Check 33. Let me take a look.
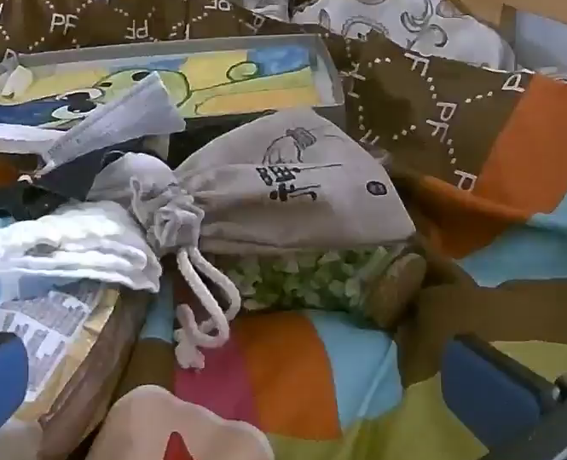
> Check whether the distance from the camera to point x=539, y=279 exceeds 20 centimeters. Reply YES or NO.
YES
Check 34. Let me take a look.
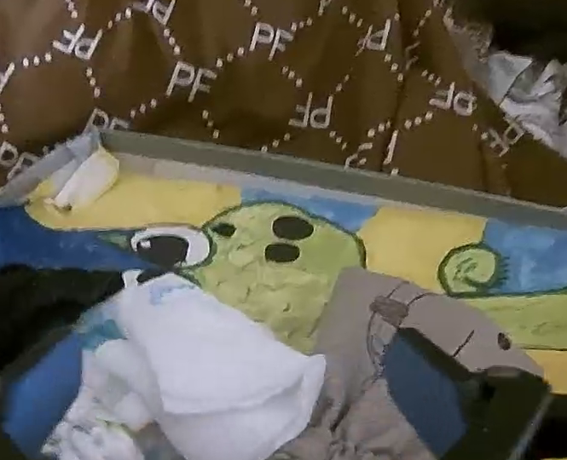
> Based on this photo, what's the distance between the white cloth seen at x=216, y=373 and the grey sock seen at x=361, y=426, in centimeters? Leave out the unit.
5.2
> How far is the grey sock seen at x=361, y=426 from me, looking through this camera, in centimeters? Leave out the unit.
20.2
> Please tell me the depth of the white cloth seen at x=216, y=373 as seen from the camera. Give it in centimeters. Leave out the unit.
20.9
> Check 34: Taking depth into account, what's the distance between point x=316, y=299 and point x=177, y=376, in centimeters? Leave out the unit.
13.4
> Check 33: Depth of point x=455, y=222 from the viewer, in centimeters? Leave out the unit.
42.6
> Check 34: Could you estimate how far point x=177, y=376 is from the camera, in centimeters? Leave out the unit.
21.1
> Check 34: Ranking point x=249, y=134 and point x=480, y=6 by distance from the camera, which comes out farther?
point x=480, y=6
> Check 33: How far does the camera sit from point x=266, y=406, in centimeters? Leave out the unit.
29.8
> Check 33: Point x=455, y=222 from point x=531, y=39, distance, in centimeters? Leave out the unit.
29.5
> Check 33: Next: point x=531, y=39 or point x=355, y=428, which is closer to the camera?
point x=355, y=428
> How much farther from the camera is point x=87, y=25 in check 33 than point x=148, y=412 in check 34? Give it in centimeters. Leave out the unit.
47.8
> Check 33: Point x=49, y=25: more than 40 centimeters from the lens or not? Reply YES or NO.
YES
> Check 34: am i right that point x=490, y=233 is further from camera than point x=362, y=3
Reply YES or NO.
NO
